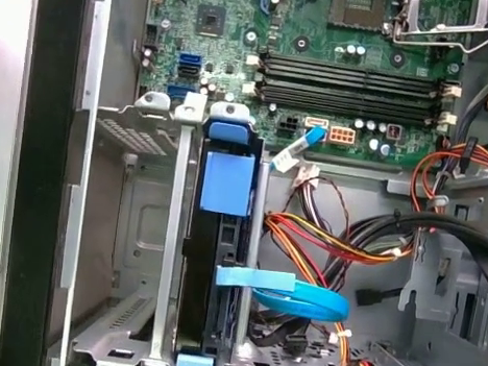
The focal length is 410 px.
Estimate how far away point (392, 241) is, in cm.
31.6
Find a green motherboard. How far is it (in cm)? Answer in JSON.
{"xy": [294, 34], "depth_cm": 31.4}
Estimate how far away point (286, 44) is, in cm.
31.4
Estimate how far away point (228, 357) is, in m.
0.198
